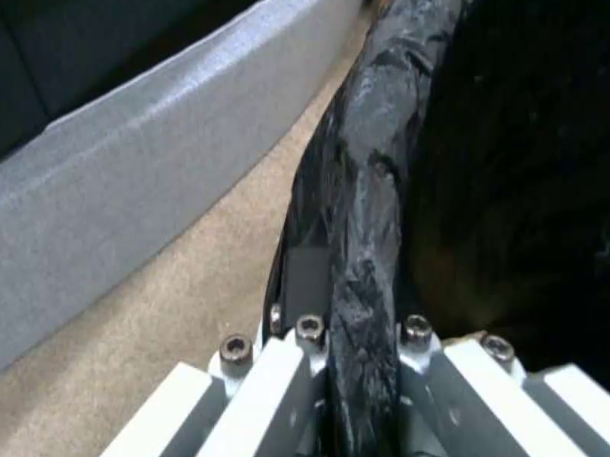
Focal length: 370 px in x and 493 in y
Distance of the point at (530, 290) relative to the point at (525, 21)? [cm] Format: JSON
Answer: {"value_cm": 13}
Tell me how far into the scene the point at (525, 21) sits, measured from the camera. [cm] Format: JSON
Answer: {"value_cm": 16}
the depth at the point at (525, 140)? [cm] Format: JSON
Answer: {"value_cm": 20}
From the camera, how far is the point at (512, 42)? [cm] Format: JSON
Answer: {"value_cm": 16}
